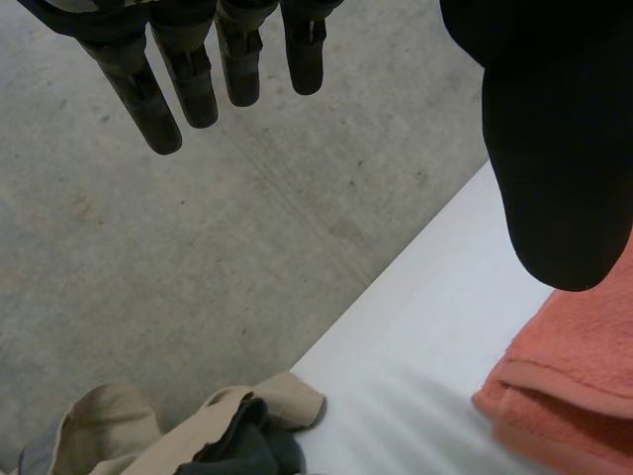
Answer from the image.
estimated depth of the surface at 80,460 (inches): 18
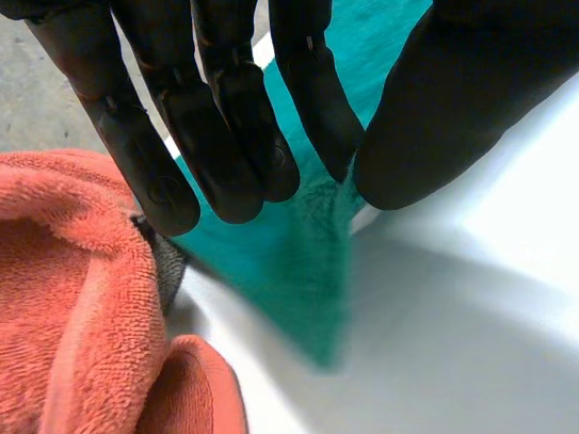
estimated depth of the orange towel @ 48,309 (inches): 7
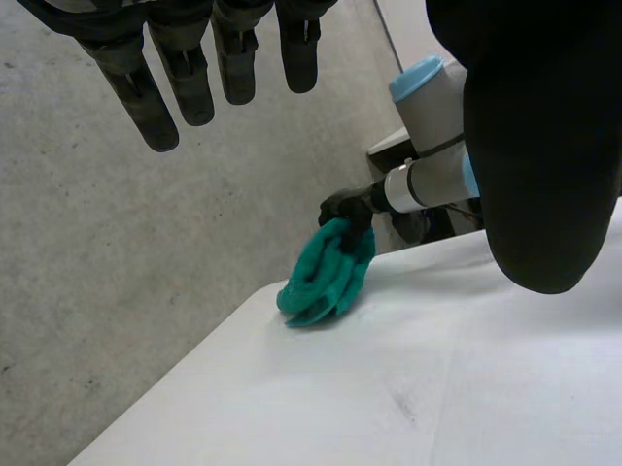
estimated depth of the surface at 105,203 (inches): 28
